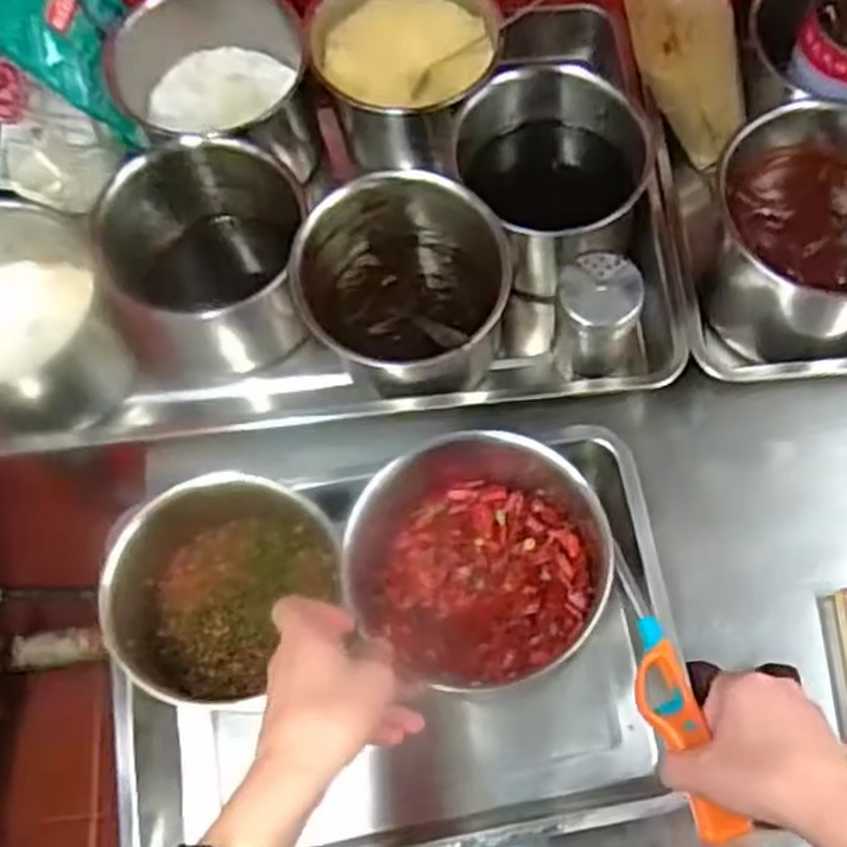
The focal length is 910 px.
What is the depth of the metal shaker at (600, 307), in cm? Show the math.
Edge pixels: (600, 252), (600, 377)
Physical span: about 9.7 cm
Span in pixels = 377 - 252 = 125 px
Depth = focal length * physical span / span in pixels = 910 * 9.7 / 125 = 70.6 cm
